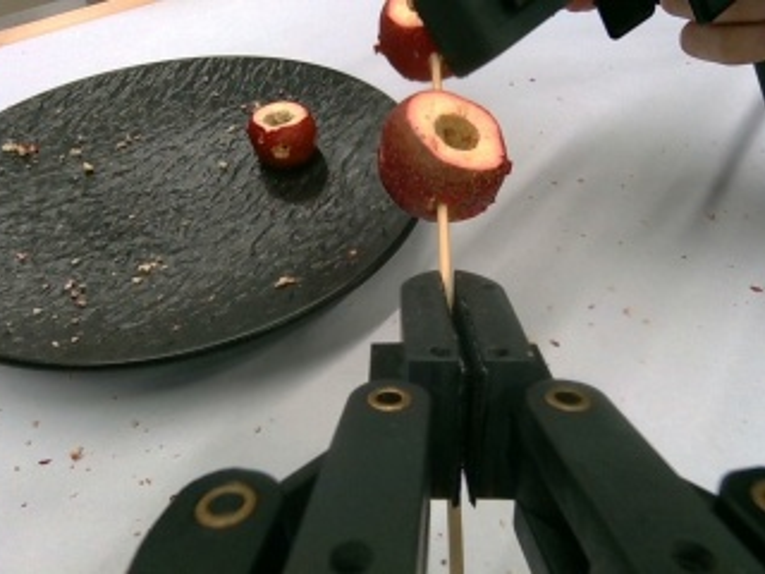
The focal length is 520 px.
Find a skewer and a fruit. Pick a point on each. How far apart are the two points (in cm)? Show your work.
Skewer: pixel (433, 65), depth ≈ 14.8 cm
Fruit: pixel (441, 154), depth ≈ 9.6 cm
Gap across the image ≈ 3.9 cm
Depth gap = 14.8 − 9.6 = 5.2 cm
Distance = √(gap across the image² + depth gap²) = √(3.9² + 5.2²) = 6.5 cm
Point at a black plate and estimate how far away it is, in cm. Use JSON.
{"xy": [65, 269], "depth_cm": 18.8}
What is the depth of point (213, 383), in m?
0.17
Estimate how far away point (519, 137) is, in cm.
27.7
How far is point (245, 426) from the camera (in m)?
0.16
